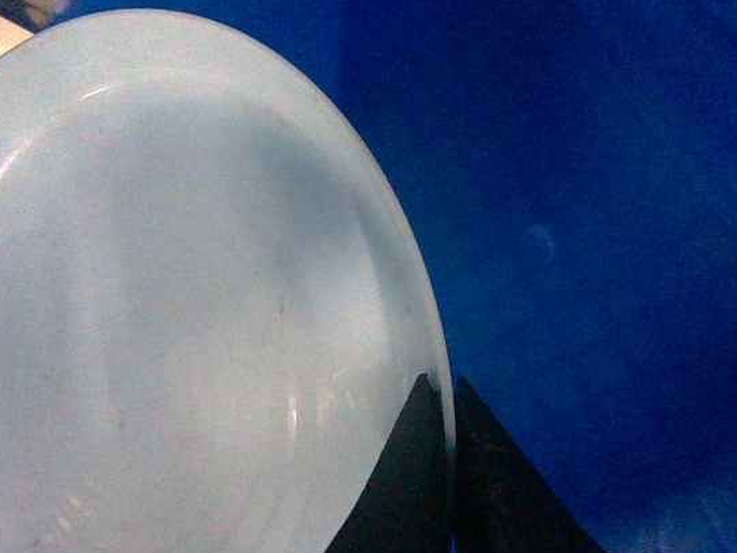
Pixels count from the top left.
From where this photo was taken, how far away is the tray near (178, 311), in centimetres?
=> 13.2cm
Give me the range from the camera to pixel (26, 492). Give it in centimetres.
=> 14.6cm
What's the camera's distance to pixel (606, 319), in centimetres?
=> 24.0cm
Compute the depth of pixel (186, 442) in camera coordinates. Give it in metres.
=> 0.128m
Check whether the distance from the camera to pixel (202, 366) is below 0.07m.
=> no
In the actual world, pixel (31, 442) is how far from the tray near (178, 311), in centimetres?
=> 5.9cm
